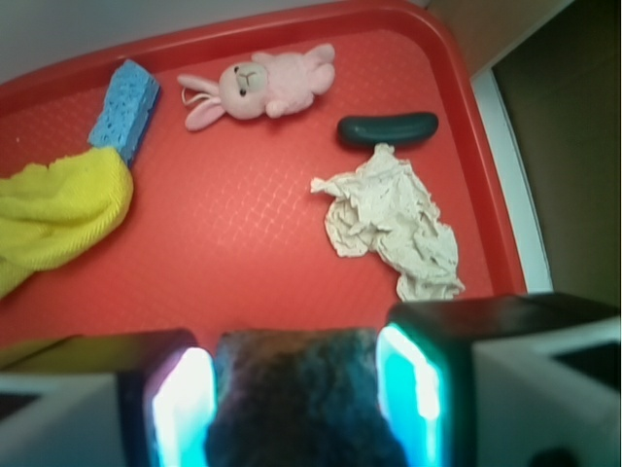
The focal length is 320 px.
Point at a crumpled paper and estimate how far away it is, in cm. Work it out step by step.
Position in the image: (389, 224)
Edge pixels: (354, 256), (435, 205)
Size in the image = √((435 − 354)² + (256 − 205)²) = 96 px
Real size ≈ 6.2 cm
Distance from the camera = focal length × real size ÷ size in the image = 320 × 6.2 ÷ 96 = 20.7 cm
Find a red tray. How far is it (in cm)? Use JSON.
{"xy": [243, 253], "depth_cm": 22.1}
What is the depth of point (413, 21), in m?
0.22
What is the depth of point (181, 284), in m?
0.22
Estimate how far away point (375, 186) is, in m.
0.20
